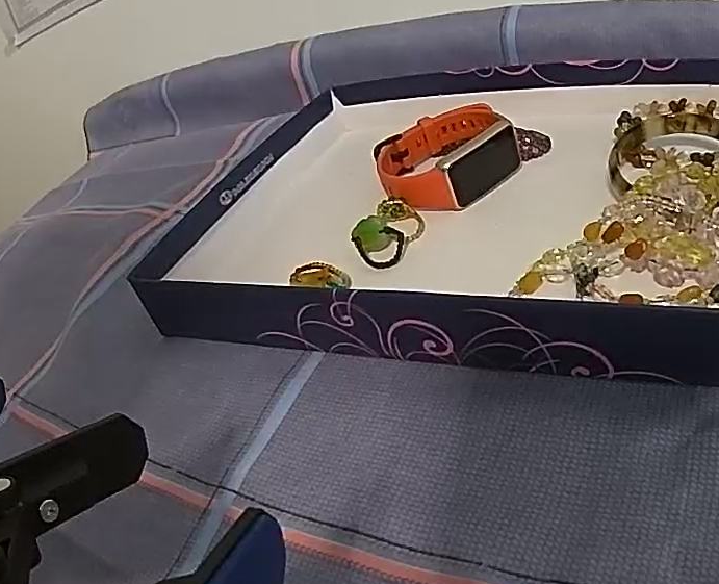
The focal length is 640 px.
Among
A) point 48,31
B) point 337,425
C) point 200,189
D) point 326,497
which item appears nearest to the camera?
point 326,497

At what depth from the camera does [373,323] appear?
205mm

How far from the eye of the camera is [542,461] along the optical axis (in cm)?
16.3

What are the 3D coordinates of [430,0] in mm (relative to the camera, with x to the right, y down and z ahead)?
(39, -203, 412)

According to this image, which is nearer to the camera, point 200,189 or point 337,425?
point 337,425

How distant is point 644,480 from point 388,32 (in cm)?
37.0

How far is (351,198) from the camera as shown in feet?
1.03

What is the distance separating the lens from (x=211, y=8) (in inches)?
20.08

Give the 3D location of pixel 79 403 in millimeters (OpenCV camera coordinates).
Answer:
(-128, 46, 264)

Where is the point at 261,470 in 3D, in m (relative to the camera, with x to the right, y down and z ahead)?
(-0.033, 0.055, 0.198)

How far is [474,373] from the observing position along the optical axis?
0.20m

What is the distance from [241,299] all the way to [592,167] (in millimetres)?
161

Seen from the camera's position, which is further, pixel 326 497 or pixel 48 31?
pixel 48 31

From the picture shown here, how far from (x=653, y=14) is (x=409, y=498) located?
0.31 metres

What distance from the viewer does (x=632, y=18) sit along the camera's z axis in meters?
0.33

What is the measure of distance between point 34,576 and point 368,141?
0.915 ft

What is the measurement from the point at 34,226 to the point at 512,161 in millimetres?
385

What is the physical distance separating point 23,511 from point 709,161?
266 millimetres

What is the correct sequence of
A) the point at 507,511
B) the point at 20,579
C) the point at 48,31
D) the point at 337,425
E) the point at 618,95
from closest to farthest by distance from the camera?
1. the point at 20,579
2. the point at 507,511
3. the point at 337,425
4. the point at 618,95
5. the point at 48,31

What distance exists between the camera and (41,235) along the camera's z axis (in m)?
0.44

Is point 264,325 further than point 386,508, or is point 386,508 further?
point 264,325

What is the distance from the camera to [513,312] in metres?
0.17

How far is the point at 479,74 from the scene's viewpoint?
12.99 inches
